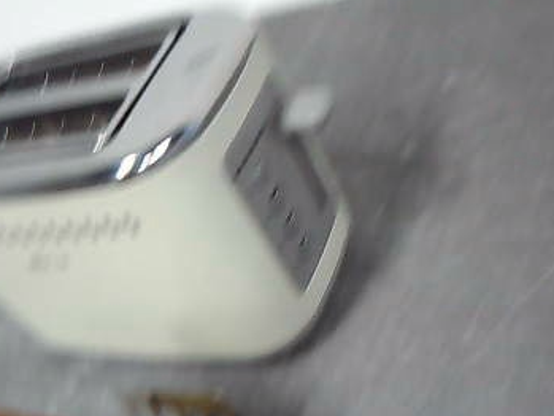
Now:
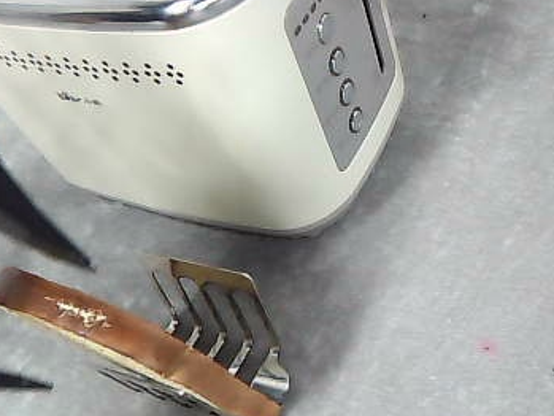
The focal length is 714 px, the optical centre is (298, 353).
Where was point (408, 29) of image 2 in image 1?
[348, 175]
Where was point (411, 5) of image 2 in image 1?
[348, 157]
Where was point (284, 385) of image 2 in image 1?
out of view
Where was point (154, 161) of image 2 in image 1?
[126, 308]
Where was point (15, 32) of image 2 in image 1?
out of view
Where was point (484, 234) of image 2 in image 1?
[445, 333]
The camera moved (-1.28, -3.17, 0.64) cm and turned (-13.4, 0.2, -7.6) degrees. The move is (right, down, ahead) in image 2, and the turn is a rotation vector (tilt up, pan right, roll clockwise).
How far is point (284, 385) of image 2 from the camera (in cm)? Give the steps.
Match in image 1: out of view, so can't triangulate
Depth by eye ~ 41.3 cm
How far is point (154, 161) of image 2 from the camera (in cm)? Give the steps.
Match in image 1: (126, 308)
Lens distortion: small
With the camera's turn undone = (126, 308) rotated by (13.4, -0.2, 7.6) degrees = (134, 111)
Disparity in y = 111 - 161 = -50 px
Pixels from centre = 111 - 353 = -242 px
Depth = (focal length * move down - pixels from centre * move ahead) / disparity = (714 * (-3.17) - (-242) * 0.64) / (-50) = (-2263.38 - (-154.88)) / (-50) = -2108.5 / (-50) = 42.2 cm
